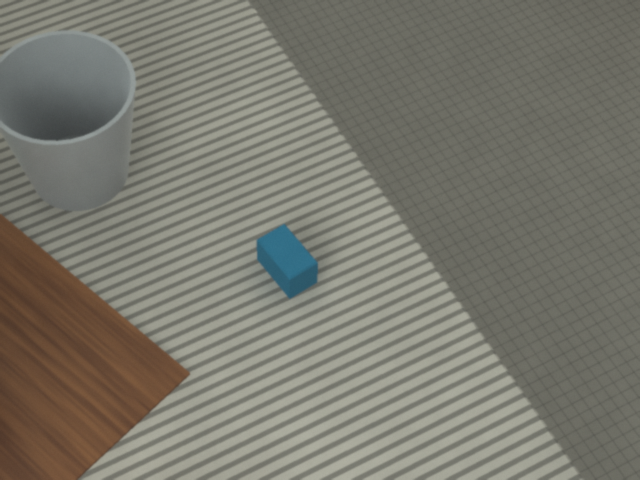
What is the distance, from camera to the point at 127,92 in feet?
2.570

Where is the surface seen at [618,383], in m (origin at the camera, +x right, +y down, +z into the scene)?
(0.416, 0.200, 1.740)

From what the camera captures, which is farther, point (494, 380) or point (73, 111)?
point (73, 111)

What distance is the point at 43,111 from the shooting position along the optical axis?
32.26 inches

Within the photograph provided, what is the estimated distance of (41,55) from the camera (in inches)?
31.14

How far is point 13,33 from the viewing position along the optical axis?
35.46 inches

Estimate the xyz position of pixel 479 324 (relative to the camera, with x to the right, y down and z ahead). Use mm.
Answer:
(228, 121, 1788)

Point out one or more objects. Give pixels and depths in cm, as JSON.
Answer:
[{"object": "block", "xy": [287, 261], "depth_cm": 76.7}]

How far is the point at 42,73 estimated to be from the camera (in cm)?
80.0

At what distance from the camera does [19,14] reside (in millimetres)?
911

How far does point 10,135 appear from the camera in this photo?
74.1 cm

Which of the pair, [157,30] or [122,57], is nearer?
[122,57]

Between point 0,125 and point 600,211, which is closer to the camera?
point 0,125

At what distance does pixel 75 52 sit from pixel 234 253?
16.3cm

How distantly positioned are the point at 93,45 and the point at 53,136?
0.268ft

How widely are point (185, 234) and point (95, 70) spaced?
0.120 m

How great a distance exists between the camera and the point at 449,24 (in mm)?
2114

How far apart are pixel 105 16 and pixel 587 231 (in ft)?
3.708
